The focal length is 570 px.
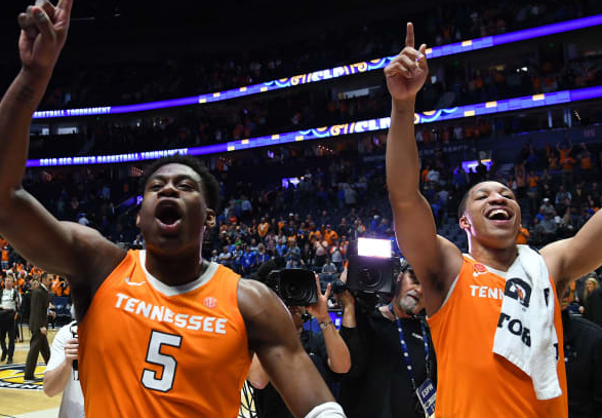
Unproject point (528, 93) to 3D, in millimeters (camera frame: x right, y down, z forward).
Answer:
(8276, -4176, 20720)

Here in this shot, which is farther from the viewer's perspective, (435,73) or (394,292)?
(435,73)

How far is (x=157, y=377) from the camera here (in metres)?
1.65

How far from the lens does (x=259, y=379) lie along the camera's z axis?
274 cm

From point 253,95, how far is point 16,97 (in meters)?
27.1

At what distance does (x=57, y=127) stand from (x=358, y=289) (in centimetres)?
3457

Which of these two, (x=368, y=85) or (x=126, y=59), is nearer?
(x=368, y=85)

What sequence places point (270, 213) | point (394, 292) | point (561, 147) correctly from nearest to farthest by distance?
point (394, 292) → point (561, 147) → point (270, 213)

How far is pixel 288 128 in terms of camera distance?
26.4 meters

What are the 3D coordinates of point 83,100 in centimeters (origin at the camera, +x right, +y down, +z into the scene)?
(-1226, -613, 3182)

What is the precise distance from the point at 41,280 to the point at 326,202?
12.6 metres

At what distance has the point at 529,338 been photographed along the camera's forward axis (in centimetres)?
220

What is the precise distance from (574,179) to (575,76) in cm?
499

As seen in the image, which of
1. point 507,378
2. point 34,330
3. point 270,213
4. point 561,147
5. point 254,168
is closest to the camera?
point 507,378

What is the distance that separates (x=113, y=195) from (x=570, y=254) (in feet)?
95.2

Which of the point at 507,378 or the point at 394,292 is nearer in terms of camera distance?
the point at 507,378

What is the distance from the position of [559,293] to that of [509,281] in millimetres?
400

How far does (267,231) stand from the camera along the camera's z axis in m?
18.3

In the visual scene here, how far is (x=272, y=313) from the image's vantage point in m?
1.81

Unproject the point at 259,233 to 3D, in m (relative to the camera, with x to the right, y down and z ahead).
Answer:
(-1.34, 0.80, 18.40)

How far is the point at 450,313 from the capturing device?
2331 millimetres

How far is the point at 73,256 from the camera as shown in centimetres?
173

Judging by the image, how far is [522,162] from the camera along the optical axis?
17576 millimetres
